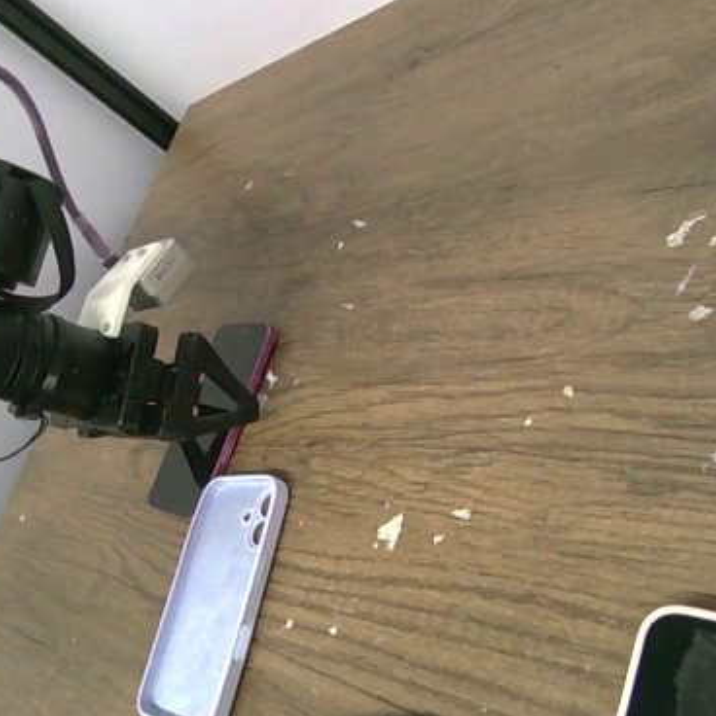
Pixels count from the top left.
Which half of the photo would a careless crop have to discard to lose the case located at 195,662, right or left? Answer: Left.
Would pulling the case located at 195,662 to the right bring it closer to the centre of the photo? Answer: Yes.
